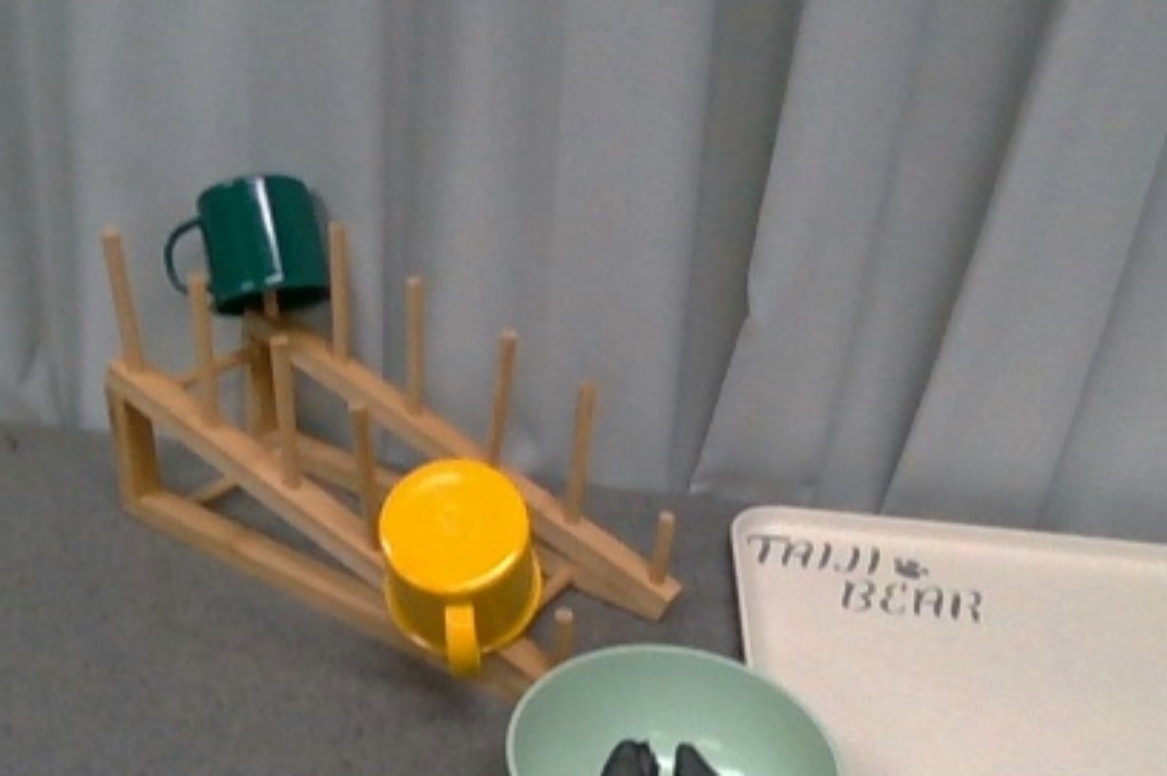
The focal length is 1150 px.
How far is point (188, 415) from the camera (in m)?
0.61
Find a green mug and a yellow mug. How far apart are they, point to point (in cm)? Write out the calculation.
Green mug: at (257, 219), depth ≈ 66.7 cm
Yellow mug: at (461, 587), depth ≈ 49.7 cm
Gap across the image ≈ 24.7 cm
Depth gap = 66.7 − 49.7 = 17.0 cm
Total distance = √(gap across the image² + depth gap²) = √(24.7² + 17.0²) = 30.0 cm
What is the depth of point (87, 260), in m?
0.72
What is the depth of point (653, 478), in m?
0.75
